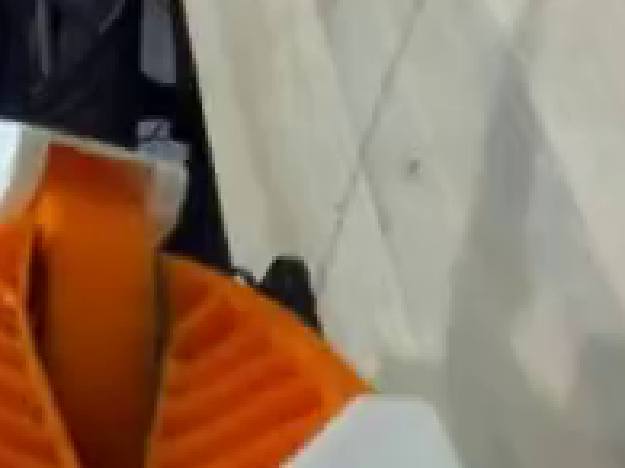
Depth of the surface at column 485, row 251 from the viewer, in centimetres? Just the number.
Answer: 39.3
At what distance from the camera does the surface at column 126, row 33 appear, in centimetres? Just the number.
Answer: 88.9
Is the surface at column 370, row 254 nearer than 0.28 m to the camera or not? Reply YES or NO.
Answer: NO
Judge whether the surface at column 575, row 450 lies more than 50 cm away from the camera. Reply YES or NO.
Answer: NO
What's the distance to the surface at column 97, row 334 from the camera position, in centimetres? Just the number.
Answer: 14.9
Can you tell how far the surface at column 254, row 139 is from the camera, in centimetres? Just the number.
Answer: 59.9
